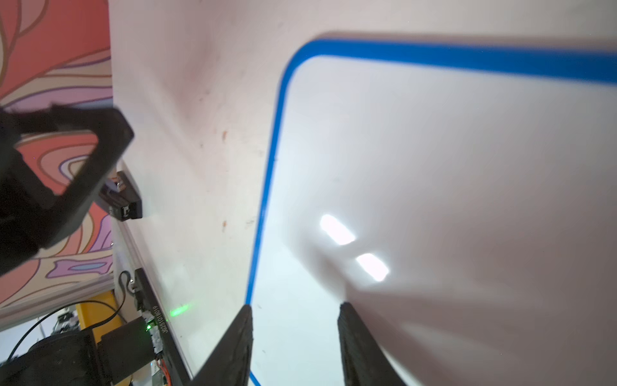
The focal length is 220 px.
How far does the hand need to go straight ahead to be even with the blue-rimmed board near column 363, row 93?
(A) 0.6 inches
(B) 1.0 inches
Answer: (B)
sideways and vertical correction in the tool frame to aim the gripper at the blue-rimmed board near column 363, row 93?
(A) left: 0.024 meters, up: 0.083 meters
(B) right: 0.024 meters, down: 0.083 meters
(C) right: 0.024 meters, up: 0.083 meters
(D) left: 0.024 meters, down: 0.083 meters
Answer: (C)
